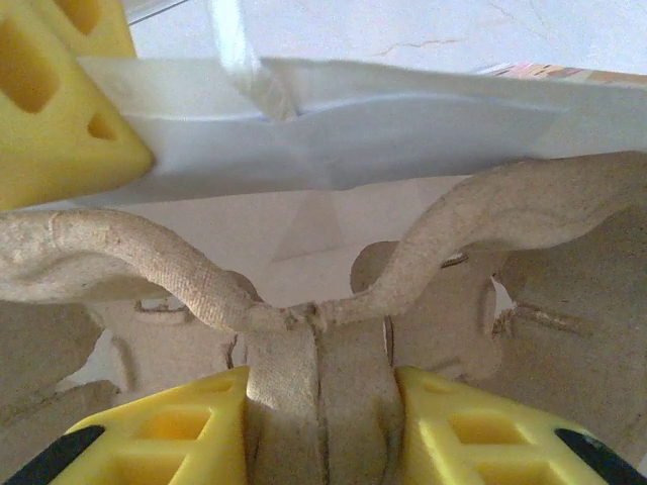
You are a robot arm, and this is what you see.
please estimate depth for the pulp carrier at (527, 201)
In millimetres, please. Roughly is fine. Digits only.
72

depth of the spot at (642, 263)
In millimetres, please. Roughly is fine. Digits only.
94

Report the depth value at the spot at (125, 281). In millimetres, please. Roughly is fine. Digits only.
84

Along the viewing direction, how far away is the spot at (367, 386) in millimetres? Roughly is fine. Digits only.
73

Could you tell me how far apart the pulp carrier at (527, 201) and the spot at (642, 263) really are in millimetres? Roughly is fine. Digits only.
47

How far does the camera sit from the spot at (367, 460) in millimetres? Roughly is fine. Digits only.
72

